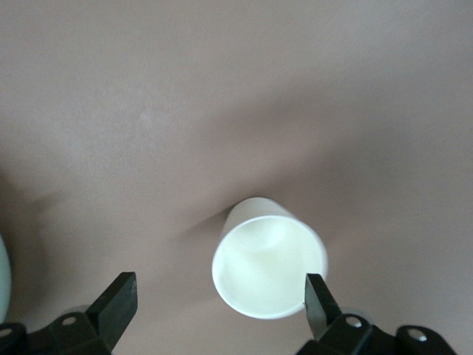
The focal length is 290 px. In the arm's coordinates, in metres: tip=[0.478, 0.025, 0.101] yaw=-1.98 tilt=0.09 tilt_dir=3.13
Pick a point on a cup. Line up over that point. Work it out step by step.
Cup: at (267, 251)
Going straight down, the gripper lands at: (222, 263)
Gap right in the image: about 0.041 m
Gap up in the image: about -0.025 m (as if seen from straight overhead; perspective puts the point's pixel above the landing spot)
Image right, in the arm's axes = (cos(yaw), sin(yaw)) = (cos(-1.98), sin(-1.98)) = (-0.398, -0.917)
Image up, in the arm's axes = (-sin(yaw), cos(yaw)) = (0.917, -0.398)
Move = gap right * image right + gap up * image up = 0.041 * (-0.398, -0.917) + (-0.025) * (0.917, -0.398) = (-0.039, -0.028) m
Goal = tip + move = (0.478, 0.025) + (-0.039, -0.028) = (0.439, -0.003) m
Length of the move = sqrt((-0.039)^2 + (-0.028)^2) = 0.048 m
Already lined up (within 0.02 m)? 0.048 >= 0.02, so no
